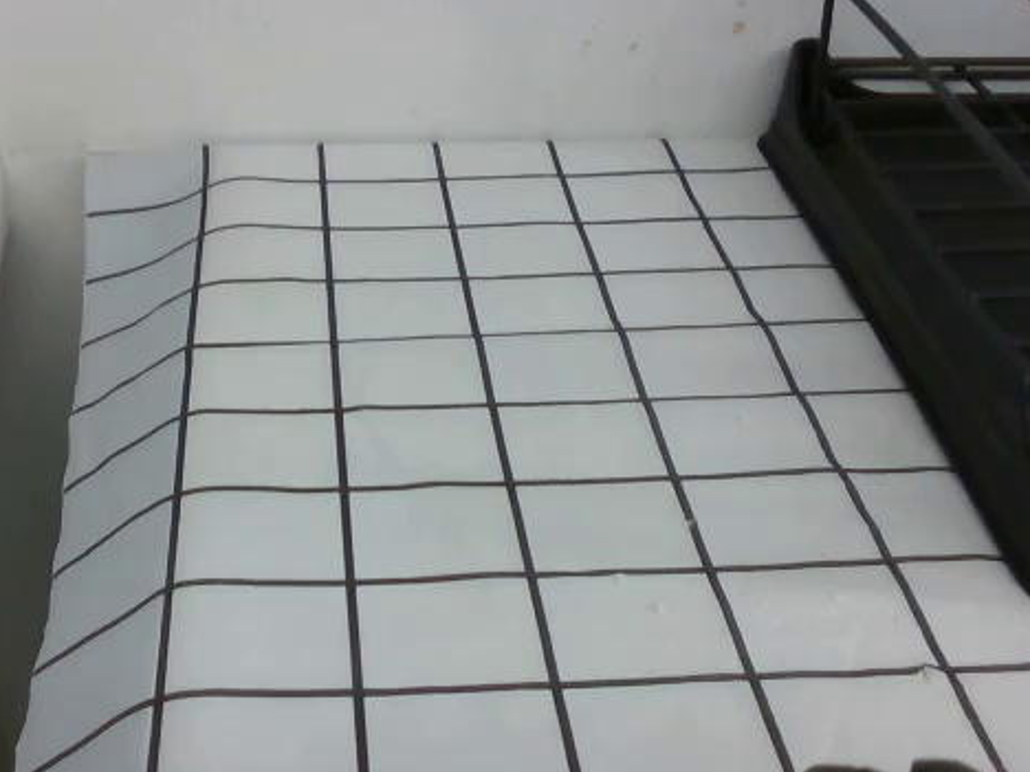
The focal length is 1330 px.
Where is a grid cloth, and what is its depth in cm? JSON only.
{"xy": [520, 517], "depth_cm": 39.8}
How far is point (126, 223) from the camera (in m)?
0.527
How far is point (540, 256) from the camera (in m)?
0.510
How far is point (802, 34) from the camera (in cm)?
53.9
